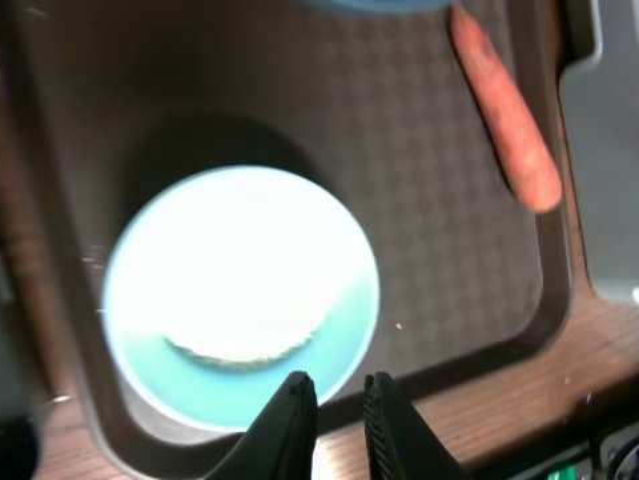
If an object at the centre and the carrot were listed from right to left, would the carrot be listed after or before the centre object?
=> Before.
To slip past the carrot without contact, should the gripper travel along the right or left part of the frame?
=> Left.
